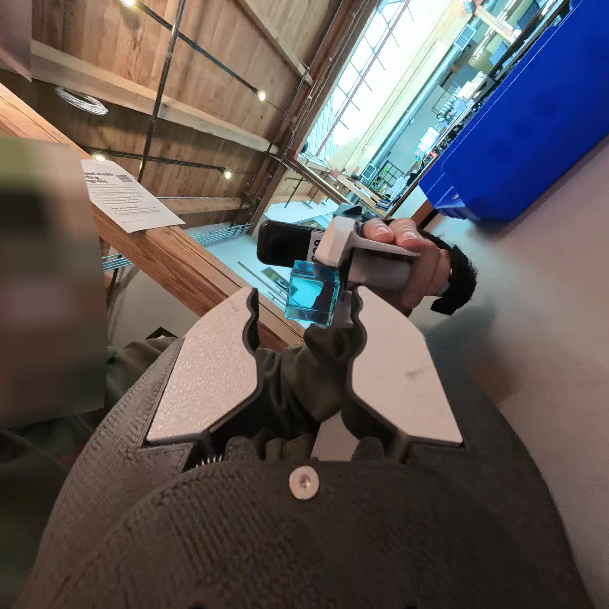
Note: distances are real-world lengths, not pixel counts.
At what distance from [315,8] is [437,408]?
566.3cm

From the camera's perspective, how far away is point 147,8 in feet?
7.007

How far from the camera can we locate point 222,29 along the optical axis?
2817mm

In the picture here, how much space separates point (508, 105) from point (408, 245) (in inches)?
8.80

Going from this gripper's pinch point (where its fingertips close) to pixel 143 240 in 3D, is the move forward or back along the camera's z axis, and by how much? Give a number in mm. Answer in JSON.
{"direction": "forward", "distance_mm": 825}

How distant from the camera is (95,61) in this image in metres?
2.139

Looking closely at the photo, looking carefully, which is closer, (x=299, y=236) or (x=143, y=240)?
(x=299, y=236)

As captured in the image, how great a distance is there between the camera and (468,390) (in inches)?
2.88

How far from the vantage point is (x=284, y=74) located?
408.5 centimetres

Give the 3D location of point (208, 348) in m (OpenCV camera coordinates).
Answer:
(-0.033, 0.015, 0.087)

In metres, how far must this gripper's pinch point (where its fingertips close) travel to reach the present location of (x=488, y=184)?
0.268

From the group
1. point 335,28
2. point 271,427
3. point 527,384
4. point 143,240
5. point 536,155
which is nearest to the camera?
point 527,384

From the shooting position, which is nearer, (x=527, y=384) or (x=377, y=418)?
(x=377, y=418)

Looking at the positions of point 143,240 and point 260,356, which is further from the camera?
point 143,240

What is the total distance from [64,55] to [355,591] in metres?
3.140

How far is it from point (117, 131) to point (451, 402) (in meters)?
3.712

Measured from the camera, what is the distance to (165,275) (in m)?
1.005

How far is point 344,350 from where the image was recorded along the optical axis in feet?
1.066

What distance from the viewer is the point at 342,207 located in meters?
0.189

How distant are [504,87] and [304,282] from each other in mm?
521

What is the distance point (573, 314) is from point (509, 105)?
0.226 m

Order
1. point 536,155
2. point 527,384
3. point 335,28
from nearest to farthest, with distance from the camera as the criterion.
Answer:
point 527,384 → point 536,155 → point 335,28

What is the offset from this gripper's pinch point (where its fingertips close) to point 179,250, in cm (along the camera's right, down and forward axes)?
(-48.5, -20.0, 84.6)

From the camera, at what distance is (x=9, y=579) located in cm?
19.5

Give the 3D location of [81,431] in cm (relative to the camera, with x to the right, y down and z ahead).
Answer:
(-26.1, 14.9, 29.9)

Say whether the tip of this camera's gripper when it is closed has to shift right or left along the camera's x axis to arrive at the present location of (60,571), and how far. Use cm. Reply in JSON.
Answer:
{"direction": "left", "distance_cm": 4.1}

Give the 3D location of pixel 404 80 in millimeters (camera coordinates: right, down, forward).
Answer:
(1908, -4272, 4871)
